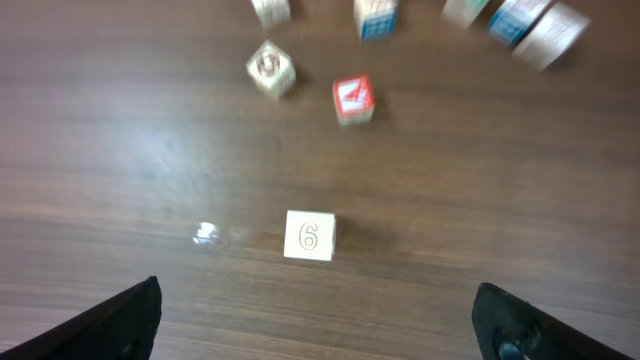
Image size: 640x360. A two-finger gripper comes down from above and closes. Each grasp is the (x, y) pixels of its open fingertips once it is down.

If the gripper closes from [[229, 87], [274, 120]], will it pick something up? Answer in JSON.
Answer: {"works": false, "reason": "misses"}

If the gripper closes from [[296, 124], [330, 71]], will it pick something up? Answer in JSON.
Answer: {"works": false, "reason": "misses"}

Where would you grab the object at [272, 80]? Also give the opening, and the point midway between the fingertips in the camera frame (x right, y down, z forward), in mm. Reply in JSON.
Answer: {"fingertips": [[257, 103], [291, 52]], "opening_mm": 60, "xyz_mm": [-40, -96, 308]}

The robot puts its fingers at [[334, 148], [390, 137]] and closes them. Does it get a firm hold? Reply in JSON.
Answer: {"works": false, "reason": "misses"}

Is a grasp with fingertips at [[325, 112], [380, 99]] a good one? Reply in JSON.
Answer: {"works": true}

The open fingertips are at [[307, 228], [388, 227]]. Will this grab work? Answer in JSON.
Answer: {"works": false, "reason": "finger_hits_object"}

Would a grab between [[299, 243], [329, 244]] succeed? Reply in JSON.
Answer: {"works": false, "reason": "too_narrow"}

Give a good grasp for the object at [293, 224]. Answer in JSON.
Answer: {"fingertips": [[279, 232], [350, 235]]}

